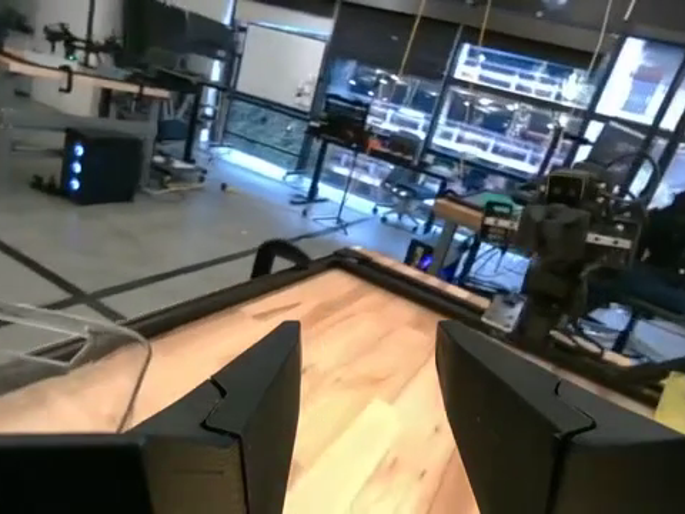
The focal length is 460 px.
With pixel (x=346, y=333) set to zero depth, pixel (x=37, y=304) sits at 1.18 metres.
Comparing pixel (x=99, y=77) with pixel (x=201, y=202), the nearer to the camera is pixel (x=99, y=77).
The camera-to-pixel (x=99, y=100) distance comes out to 3.18 metres.
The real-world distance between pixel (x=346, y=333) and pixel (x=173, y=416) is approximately 0.58 metres.
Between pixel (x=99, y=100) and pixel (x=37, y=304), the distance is 1.94 metres.
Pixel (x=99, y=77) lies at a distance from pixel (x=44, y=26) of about 0.68 metres.
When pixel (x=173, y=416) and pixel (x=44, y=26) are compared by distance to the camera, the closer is pixel (x=173, y=416).
